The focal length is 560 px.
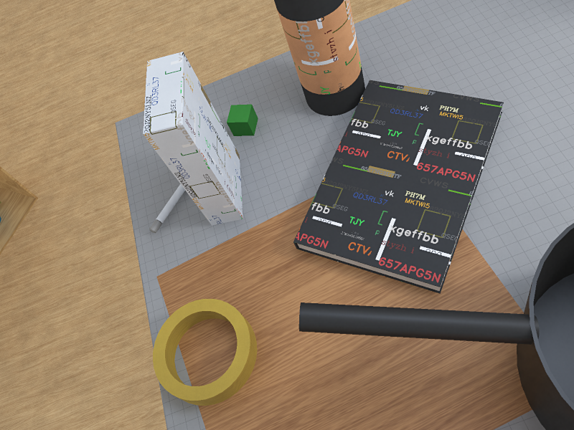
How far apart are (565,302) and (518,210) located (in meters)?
0.104

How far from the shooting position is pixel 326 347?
0.545m

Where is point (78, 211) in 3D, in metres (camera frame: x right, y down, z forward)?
(-0.728, -0.011, 1.944)

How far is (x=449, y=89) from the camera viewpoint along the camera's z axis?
0.663m

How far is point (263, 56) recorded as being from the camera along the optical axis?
6.887 ft

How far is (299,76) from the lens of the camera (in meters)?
0.654

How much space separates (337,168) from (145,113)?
0.728 ft

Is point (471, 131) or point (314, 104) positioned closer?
point (471, 131)

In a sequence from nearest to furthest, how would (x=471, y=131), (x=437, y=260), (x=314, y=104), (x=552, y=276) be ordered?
1. (x=552, y=276)
2. (x=437, y=260)
3. (x=471, y=131)
4. (x=314, y=104)

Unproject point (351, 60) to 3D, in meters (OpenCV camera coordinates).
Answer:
(0.073, -0.174, 0.625)

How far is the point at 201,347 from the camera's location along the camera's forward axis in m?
0.577

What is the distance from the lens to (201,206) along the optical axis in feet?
2.008

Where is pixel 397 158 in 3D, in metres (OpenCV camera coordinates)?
(0.121, -0.062, 0.611)

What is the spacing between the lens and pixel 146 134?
501 mm

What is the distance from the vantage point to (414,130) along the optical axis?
624mm

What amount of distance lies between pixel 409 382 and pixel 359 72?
1.155ft

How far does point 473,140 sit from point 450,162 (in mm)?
37

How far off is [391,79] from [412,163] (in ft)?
0.469

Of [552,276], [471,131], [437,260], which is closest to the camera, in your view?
[552,276]

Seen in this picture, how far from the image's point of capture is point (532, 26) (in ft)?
2.226

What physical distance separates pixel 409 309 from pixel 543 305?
0.573 feet

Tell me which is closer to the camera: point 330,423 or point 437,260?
point 330,423

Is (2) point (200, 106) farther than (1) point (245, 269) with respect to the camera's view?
No
